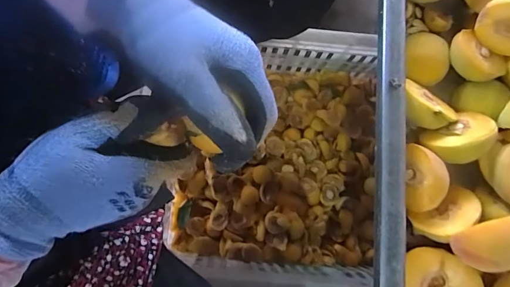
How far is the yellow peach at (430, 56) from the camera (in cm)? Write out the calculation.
Opposite edges: (427, 32), (427, 87)
Physical size ≈ 5.4 cm
Size in the image = 87 − 32 = 55 px
Focal length ≈ 380 px
Depth = focal length × physical size / size in the image = 380 × 5.4 / 55 = 37.3 cm
